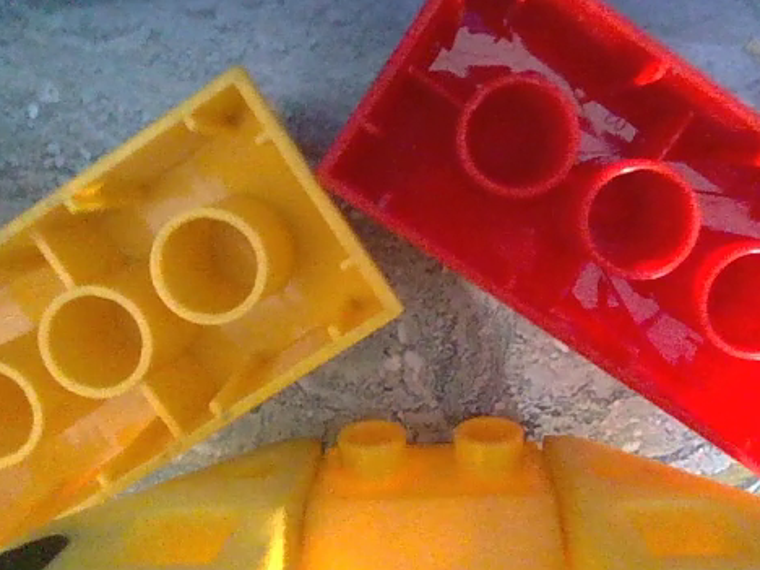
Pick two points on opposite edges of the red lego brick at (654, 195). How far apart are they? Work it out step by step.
Physical size ≈ 3.1 cm
Opposite edges: (561, 336), (724, 91)
Size in pixels = √((724 − 561)² + (336 − 91)²) = 294 px
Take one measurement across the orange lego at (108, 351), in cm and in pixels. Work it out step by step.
Physical size ≈ 3.2 cm
Opposite edges: (20, 218), (176, 453)
Size in pixels = √((176 − 20)² + (453 − 218)²) = 282 px
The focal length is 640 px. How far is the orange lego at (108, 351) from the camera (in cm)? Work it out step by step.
Depth = focal length × physical size / size in pixels = 640 × 3.2 / 282 = 7.3 cm
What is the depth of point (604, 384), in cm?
9.4
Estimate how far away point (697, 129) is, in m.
0.075
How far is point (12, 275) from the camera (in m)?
0.081
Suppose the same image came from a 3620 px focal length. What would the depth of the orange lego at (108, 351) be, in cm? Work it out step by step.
Depth = focal length × physical size / size in pixels = 3620 × 3.2 / 282 = 41.1 cm
